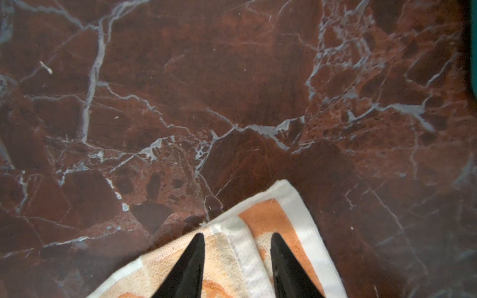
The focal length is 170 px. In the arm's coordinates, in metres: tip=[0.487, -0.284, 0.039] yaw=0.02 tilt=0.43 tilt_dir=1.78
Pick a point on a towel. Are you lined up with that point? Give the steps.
Towel: at (237, 234)
Going straight down, the gripper lands at: (238, 228)
Error right in the image ~ 0.000 m
Error up in the image ~ -0.004 m
Image right, in the arm's axes = (cos(yaw), sin(yaw)) = (cos(0.02), sin(0.02)) = (1.000, 0.020)
Image up, in the arm's axes = (-sin(yaw), cos(yaw)) = (-0.020, 1.000)
Move = error right * image right + error up * image up = 0.000 * (1.000, 0.020) + (-0.004) * (-0.020, 1.000) = (0.000, -0.004) m
Goal = tip + move = (0.487, -0.284) + (0.000, -0.004) = (0.487, -0.288) m
Distance to move = sqrt(0.000**2 + (-0.004)**2) = 0.004 m
Lined up (within 0.02 m)? 0.004 < 0.02, so yes
